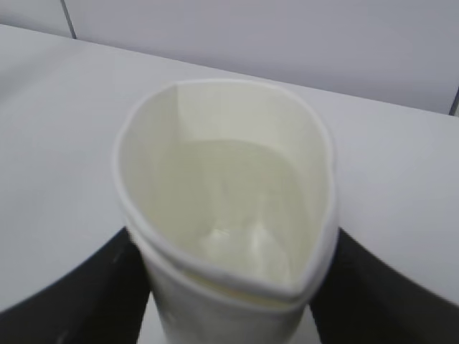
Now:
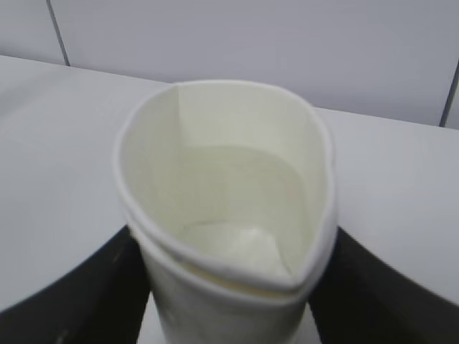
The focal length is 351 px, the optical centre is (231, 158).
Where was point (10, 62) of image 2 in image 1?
[16, 33]
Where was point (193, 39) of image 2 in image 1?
[201, 16]
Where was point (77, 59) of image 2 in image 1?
[83, 32]
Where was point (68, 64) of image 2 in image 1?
[74, 37]
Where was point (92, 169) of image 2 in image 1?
[101, 153]
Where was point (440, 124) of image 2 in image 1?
[450, 112]
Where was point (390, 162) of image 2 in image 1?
[394, 153]
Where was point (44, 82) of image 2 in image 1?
[50, 56]
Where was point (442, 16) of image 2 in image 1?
[457, 3]
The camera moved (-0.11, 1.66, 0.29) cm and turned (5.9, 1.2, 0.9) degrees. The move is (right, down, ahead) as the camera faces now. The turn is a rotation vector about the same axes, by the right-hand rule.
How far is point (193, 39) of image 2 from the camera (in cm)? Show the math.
In image 1: (201, 16)
Lens distortion: small
With the camera's turn undone = (201, 16) rotated by (-5.9, -1.2, -0.9) degrees = (193, 57)
Parallax in y = 57 − 39 = 18 px
Pixels from centre = 57 − 158 = -101 px
Depth = (focal length × move down − pixels from centre × move ahead) / parallax = (351 × 1.66 − (-101) × 0.29) / 18 = (582.66 − (-29.29)) / 18 = 611.95 / 18 = 34.0 cm
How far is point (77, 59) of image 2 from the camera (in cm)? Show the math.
In image 1: (83, 32)
Lens distortion: small
With the camera's turn undone = (83, 32) rotated by (-5.9, -1.2, -0.9) degrees = (77, 73)
Parallax in y = 73 − 59 = 14 px
Pixels from centre = 73 − 158 = -85 px
Depth = (focal length × move down − pixels from centre × move ahead) / parallax = (351 × 1.66 − (-85) × 0.29) / 14 = (582.66 − (-24.65)) / 14 = 607.31 / 14 = 43.4 cm
